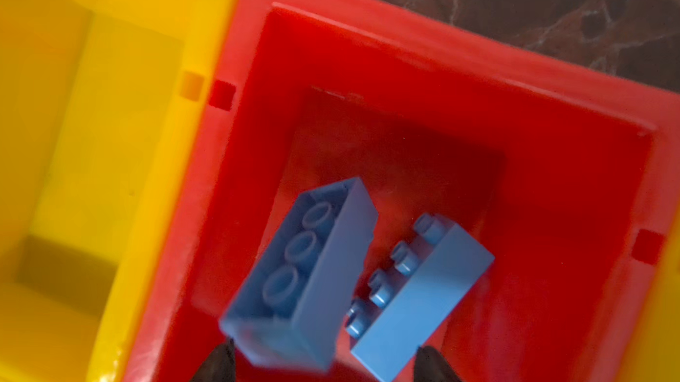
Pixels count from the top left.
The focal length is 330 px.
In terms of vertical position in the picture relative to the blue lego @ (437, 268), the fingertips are further down.
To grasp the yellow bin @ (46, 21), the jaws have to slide left.
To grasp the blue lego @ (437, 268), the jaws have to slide right.
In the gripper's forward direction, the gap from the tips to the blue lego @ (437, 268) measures 3 cm.
